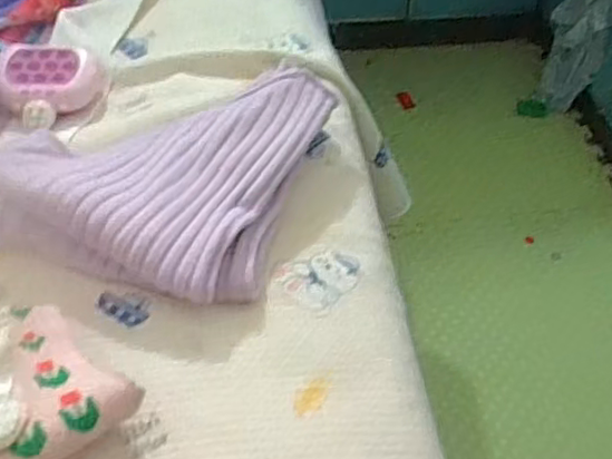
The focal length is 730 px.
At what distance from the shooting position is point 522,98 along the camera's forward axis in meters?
1.481

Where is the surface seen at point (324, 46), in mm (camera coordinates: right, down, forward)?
(25, -237, 933)

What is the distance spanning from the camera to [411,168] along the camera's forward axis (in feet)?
4.630

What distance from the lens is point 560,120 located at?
1453 millimetres

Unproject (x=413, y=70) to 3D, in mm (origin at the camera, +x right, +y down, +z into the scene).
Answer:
(228, -339, 1537)

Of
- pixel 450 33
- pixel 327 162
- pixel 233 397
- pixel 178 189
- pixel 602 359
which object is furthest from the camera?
pixel 450 33

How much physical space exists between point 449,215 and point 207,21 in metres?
0.642

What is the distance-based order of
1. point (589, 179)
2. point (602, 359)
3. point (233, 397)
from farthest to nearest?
point (589, 179), point (602, 359), point (233, 397)

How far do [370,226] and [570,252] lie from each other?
688 millimetres

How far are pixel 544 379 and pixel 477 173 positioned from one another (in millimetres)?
420

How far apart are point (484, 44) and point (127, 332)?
1.203 metres

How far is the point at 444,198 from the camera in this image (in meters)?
1.374

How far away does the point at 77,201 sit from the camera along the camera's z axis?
0.639m

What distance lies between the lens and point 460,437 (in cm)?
112.7

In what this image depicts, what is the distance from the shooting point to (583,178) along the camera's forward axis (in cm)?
139.9

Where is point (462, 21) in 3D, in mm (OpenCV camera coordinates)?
(340, -453, 1566)

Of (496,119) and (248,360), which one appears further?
(496,119)

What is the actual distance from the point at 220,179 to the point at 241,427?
0.762 ft

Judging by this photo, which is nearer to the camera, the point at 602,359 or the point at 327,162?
the point at 327,162

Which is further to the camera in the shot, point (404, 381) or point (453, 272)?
point (453, 272)

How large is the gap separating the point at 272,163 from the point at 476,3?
39.29 inches

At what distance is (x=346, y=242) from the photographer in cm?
72.8

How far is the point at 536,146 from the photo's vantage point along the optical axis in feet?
4.683
